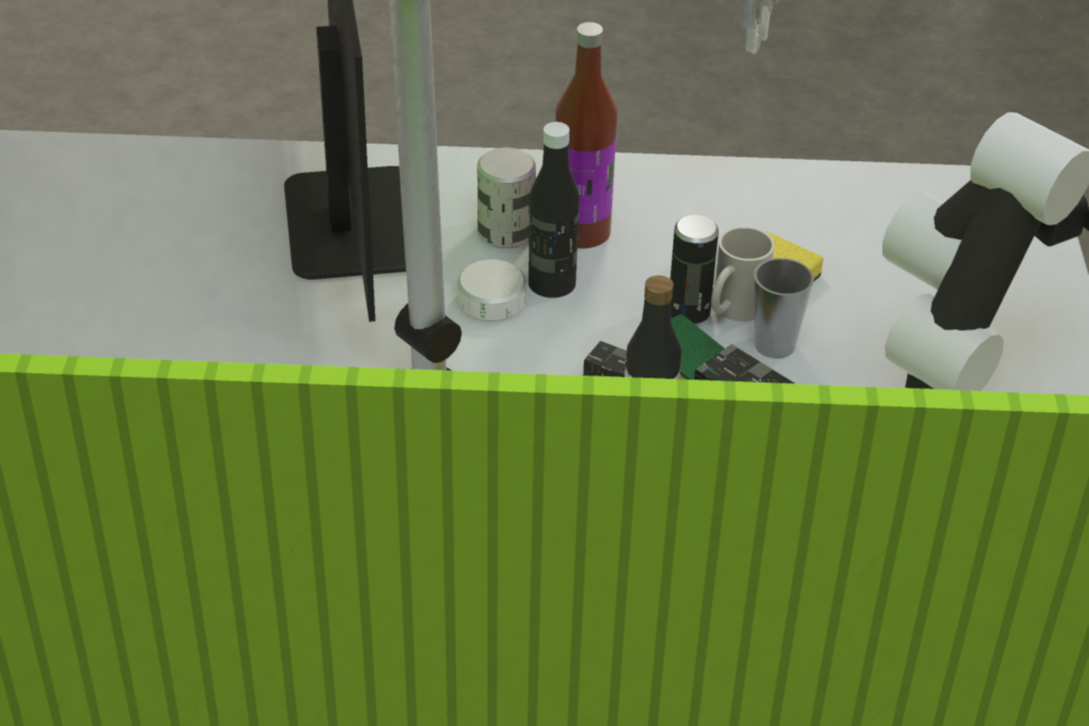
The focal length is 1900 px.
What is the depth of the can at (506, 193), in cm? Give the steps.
True size: about 12.6 cm
Opposite edges: (506, 148), (506, 247)
Size in pixels = 247 - 148 = 99 px
Distance from the camera = focal length * true size / size in pixels = 1900 * 12.6 / 99 = 241.8 cm
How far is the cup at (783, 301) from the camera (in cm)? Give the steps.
True size: about 11.8 cm
Opposite edges: (783, 258), (783, 357)
Size in pixels = 357 - 258 = 99 px
Distance from the camera = focal length * true size / size in pixels = 1900 * 11.8 / 99 = 226.5 cm
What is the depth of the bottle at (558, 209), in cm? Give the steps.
True size: about 5.9 cm
Opposite edges: (529, 209), (578, 210)
Size in pixels = sqrt((578 - 529)^2 + (210 - 209)^2) = 49 px
Distance from the camera = focal length * true size / size in pixels = 1900 * 5.9 / 49 = 228.8 cm
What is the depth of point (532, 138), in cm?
401.4
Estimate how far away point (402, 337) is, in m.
2.131
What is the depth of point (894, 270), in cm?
240.9
